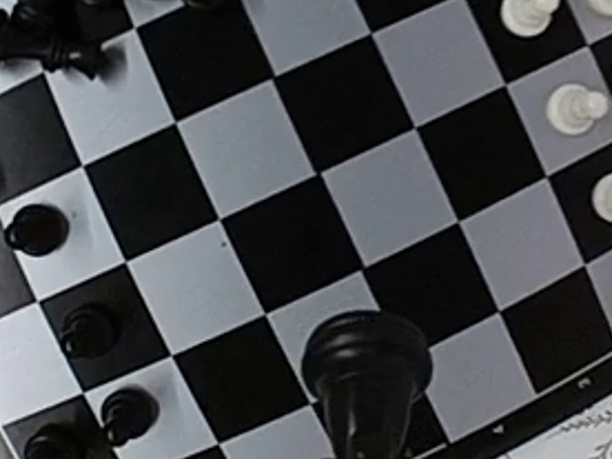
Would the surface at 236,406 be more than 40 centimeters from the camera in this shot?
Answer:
no
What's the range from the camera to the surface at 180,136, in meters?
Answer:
0.223 meters
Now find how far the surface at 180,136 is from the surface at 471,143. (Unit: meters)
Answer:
0.088 meters
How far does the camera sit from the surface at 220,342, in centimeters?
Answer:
22.8 centimeters
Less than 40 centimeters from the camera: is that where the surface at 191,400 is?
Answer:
yes
